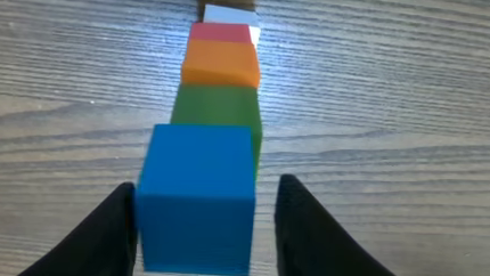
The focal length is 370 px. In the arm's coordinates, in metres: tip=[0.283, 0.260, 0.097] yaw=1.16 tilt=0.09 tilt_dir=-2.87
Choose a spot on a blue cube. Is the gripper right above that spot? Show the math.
Blue cube: at (197, 199)
Going straight down, the gripper lands at: (197, 203)
Gap right in the picture ≈ 0.000 m
Gap up in the picture ≈ 0.014 m
Picture right, in the arm's axes = (cos(yaw), sin(yaw)) = (cos(1.16), sin(1.16)) = (0.399, 0.917)
Picture up, in the arm's axes = (-sin(yaw), cos(yaw)) = (-0.917, 0.399)
Move = gap right × picture right + gap up × picture up = 0.000 × (0.399, 0.917) + 0.014 × (-0.917, 0.399) = (-0.013, 0.006) m
Goal = tip + move = (0.283, 0.260) + (-0.013, 0.006) = (0.270, 0.266) m
Length of the move = √((-0.013)² + 0.006²) = 0.014 m
Lined up (within 0.02 m)? 0.014 < 0.02, so yes
